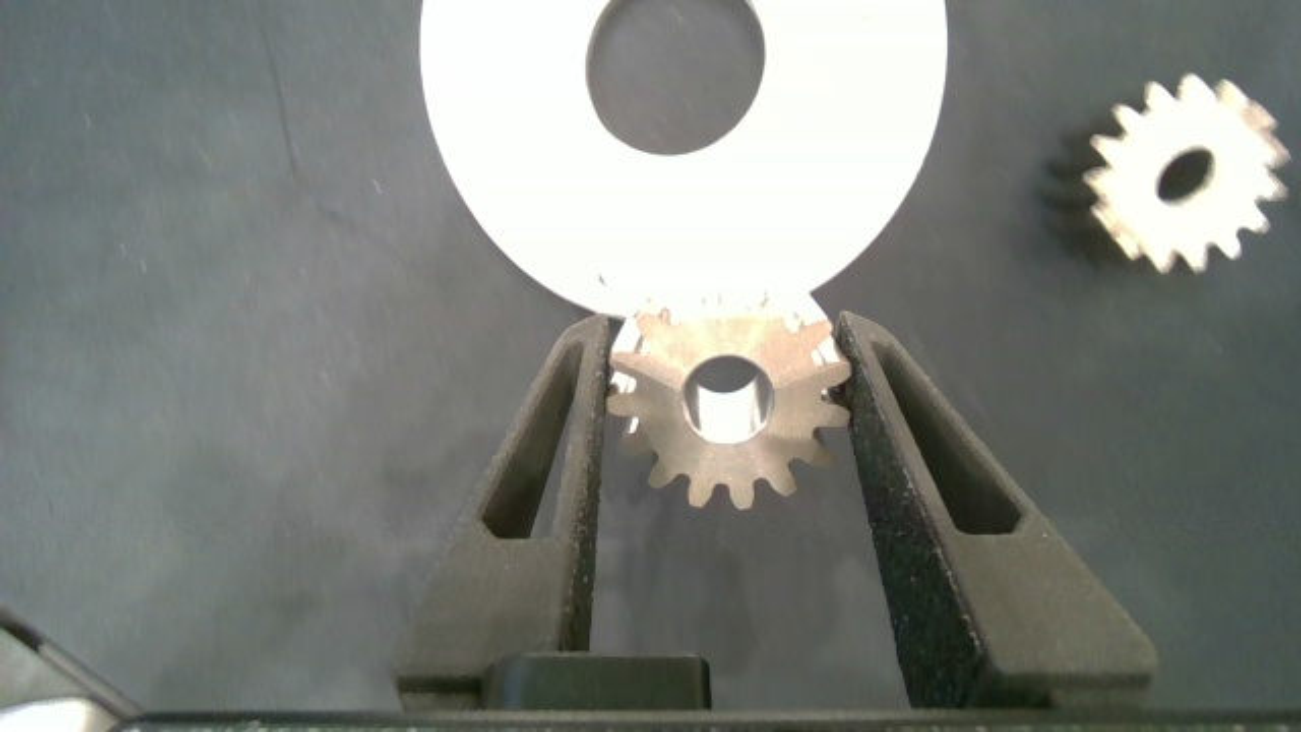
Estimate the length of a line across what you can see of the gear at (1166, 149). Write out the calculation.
Physical size ≈ 3.9 cm
Edges: (1126, 106), (1239, 228)
Size in the image = √((1239 - 1126)² + (228 - 106)²) = 166 px
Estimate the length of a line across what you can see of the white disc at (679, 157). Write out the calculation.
Physical size ≈ 13.0 cm
Edges: (444, 157), (923, 157)
Size in the image = 923 - 444 = 479 px
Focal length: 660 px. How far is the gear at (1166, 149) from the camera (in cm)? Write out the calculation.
Distance from the camera = focal length · physical size / size in the image = 660 · 3.9 / 166 = 15.5 cm
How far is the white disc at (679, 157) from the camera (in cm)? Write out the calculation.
Distance from the camera = focal length · physical size / size in the image = 660 · 13.0 / 479 = 17.9 cm
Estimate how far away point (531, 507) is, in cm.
9.0
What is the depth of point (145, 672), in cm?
23.3
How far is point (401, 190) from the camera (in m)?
0.192
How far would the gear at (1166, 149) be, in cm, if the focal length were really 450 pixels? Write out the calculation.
Distance from the camera = focal length · physical size / size in the image = 450 · 3.9 / 166 = 10.6 cm
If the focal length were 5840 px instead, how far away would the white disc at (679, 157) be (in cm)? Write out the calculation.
Distance from the camera = focal length · physical size / size in the image = 5840 · 13.0 / 479 = 158.5 cm
